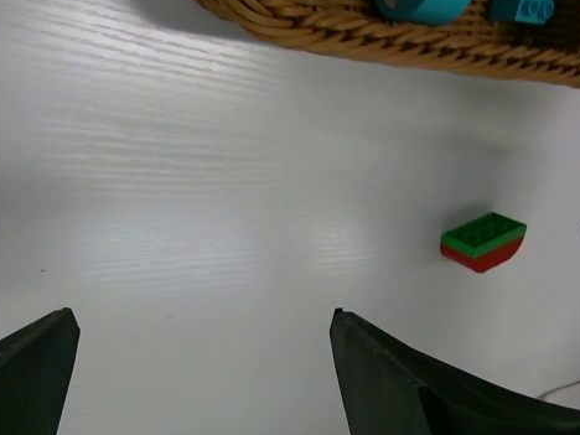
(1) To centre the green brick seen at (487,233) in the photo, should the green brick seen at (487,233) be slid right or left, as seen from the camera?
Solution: left
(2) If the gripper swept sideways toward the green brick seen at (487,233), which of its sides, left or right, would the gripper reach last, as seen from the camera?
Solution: right
